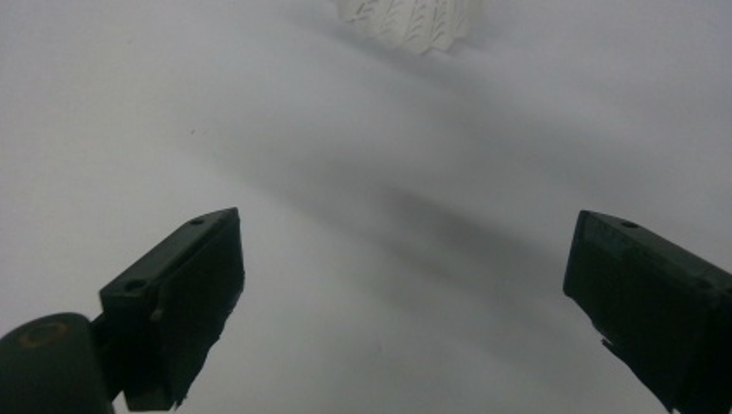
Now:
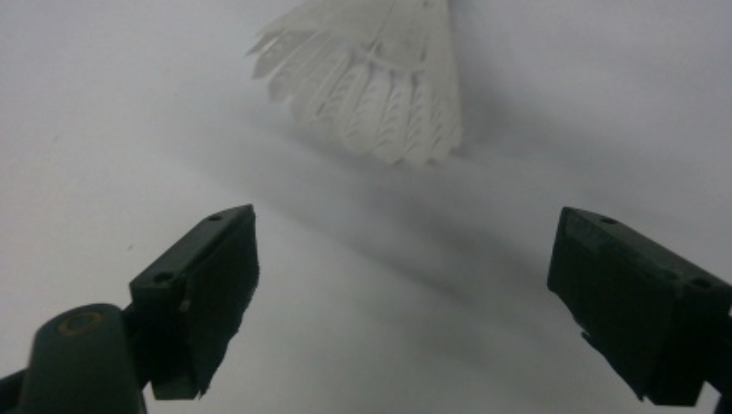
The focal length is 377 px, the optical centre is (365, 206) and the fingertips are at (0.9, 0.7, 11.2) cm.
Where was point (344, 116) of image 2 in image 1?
[379, 16]
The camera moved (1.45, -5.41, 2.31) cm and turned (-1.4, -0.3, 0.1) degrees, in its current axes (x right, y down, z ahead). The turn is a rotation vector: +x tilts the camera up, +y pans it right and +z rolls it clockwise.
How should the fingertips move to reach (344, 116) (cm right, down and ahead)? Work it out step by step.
Same point in image 1: (379, 16)
Lens distortion: small
Corrected for the turn = (379, 16) rotated by (1.4, 0.3, -0.1) degrees = (381, 4)
Shift in y = 4 − 116 = -112 px
Pixels from centre = 4 − 206 = -202 px
Depth = (focal length × move down − pixels from centre × move ahead) ÷ shift = (377 × (-5.41) − (-202) × 2.31) ÷ (-112) = (-2039.57 − (-466.62)) ÷ (-112) = -1572.95 ÷ (-112) = 14.0 cm
Right of the camera = (x − centre x) × depth ÷ focal length = (344 − 365) × 14.0 ÷ 377 = -0.8 cm
Down from the camera = (y − centre y) × depth ÷ focal length = (116 − 206) × 14.0 ÷ 377 = -3.3 cm
Offset = (right, down, depth) − fingertips = (-0.8, -3.3, 14.0) − (0.9, 0.7, 11.2) = (-1.7, -4.0, 2.8) cm
Between the fingers? no
